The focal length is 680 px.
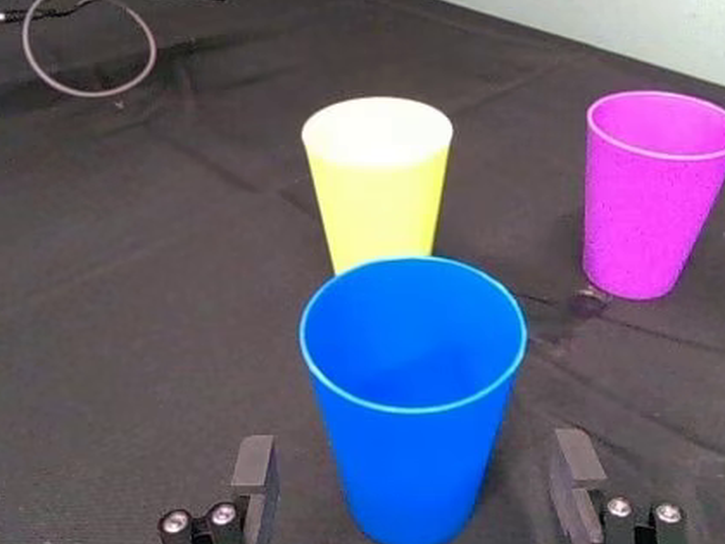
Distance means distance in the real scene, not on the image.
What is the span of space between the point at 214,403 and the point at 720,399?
0.204m

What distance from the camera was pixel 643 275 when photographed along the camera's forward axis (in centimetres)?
30.7

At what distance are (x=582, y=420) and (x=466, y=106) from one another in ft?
0.933

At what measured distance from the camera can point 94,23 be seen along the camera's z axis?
2.161ft

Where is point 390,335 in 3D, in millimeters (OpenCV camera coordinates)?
(10, 22, 233)

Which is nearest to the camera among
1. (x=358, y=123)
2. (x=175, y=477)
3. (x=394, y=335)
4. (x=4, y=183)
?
(x=394, y=335)

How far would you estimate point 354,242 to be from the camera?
293mm

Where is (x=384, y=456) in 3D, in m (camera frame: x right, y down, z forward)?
(0.006, 0.050, 0.185)

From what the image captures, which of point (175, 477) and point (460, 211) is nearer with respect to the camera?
point (175, 477)

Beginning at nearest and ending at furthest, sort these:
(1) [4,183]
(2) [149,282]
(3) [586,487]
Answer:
(3) [586,487] → (2) [149,282] → (1) [4,183]

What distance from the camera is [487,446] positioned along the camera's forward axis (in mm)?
200

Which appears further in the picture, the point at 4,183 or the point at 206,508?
the point at 4,183

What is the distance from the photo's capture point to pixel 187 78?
1.790 feet

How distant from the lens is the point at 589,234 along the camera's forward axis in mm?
318

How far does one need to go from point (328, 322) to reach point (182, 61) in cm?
44.0

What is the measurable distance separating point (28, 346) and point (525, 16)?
834 millimetres

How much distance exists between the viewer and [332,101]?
504 mm

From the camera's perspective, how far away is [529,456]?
0.255 m

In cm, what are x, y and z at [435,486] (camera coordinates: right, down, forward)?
(2.1, 6.1, 19.6)

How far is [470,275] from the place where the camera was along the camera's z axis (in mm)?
211

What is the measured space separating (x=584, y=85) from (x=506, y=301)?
1.207 feet

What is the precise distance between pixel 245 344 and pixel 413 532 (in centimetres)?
12.2

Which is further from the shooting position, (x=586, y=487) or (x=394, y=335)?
(x=394, y=335)
